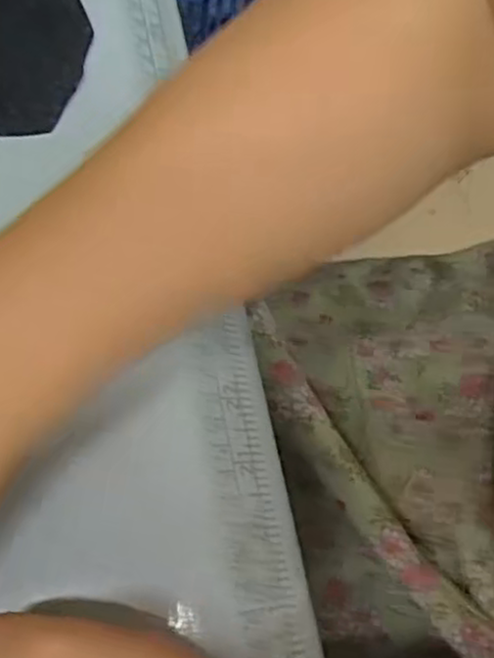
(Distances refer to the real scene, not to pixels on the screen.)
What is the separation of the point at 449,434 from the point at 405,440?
0.92 inches

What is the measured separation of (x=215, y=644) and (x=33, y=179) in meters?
0.195

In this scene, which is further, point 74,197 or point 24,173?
point 24,173

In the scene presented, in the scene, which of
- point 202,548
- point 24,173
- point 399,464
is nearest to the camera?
point 202,548

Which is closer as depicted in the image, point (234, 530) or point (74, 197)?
point (74, 197)

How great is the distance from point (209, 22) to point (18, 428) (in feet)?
2.283

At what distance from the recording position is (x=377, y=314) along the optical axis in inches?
18.14

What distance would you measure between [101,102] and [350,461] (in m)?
0.220

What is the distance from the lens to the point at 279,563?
28.2 centimetres

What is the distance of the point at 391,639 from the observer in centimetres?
42.2

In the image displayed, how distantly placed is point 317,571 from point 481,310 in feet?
0.592

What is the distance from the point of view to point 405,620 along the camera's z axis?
1.375ft

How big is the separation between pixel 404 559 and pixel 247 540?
13.5 cm

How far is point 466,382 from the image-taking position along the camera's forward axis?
0.433 m

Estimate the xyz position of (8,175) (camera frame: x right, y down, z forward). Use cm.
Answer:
(-10.0, -6.5, 30.7)

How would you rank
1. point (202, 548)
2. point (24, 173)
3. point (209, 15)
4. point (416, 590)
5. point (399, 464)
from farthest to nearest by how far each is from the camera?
point (209, 15) > point (399, 464) > point (416, 590) > point (24, 173) > point (202, 548)

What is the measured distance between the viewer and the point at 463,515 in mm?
410

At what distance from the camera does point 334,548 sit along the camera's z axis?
1.445ft

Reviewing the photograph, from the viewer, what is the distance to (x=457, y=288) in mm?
468

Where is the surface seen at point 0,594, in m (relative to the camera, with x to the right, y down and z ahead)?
(-0.085, 0.092, 0.251)

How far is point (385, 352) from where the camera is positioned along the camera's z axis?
0.451 meters

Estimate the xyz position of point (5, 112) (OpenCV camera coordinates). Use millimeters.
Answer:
(-103, -92, 311)
